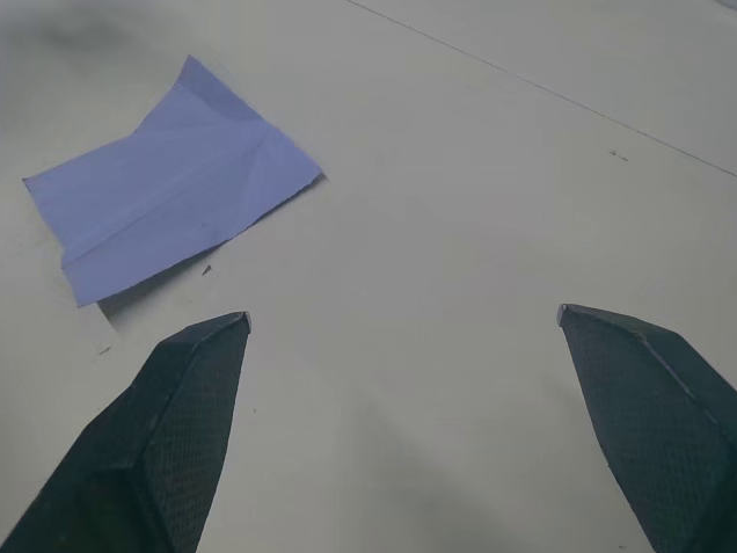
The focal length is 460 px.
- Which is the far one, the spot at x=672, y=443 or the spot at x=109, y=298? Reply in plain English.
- I think the spot at x=109, y=298.
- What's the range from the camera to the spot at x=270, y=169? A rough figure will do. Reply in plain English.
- 25 centimeters or so.
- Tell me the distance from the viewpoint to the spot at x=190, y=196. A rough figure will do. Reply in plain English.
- Depth: 24 centimeters.
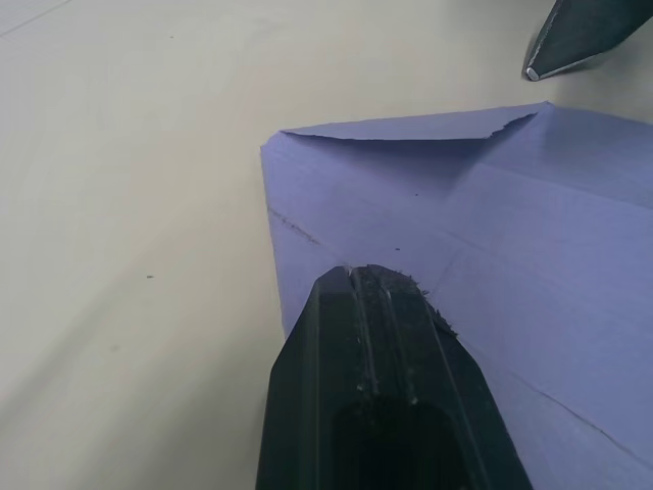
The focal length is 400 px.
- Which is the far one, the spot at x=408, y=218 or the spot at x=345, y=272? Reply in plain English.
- I think the spot at x=408, y=218.
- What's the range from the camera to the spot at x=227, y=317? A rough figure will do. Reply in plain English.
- 10 centimeters or so.
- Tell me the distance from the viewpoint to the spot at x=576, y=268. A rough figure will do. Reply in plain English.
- Depth: 9 centimeters.
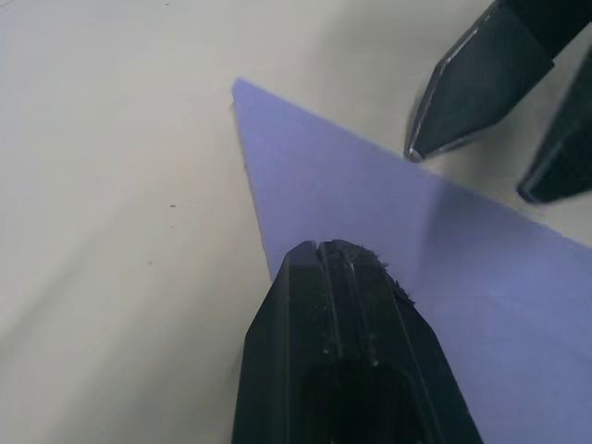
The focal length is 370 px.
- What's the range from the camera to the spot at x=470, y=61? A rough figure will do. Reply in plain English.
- 10 centimeters or so.
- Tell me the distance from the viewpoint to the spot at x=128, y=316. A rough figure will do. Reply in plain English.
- Depth: 9 centimeters.
